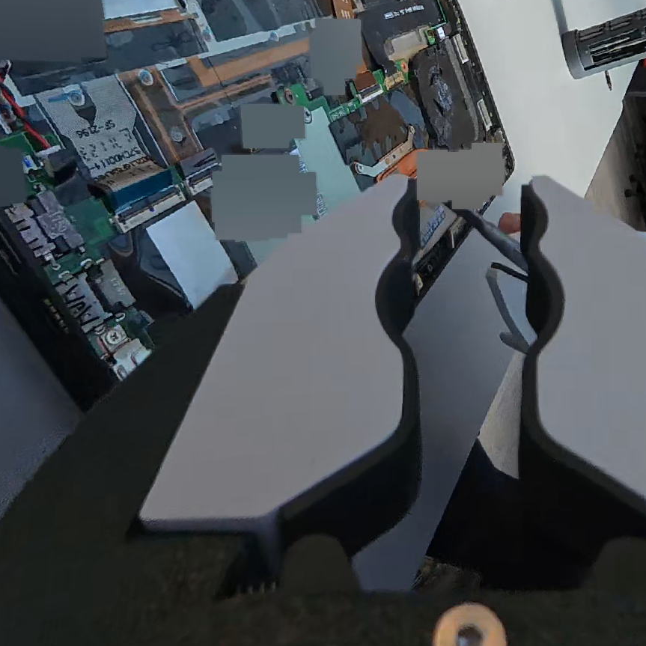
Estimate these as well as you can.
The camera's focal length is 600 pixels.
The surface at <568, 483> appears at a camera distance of 67 mm.
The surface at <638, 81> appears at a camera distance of 1427 mm.
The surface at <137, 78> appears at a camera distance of 186 mm.
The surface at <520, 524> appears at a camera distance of 334 mm.
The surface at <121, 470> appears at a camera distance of 78 mm.
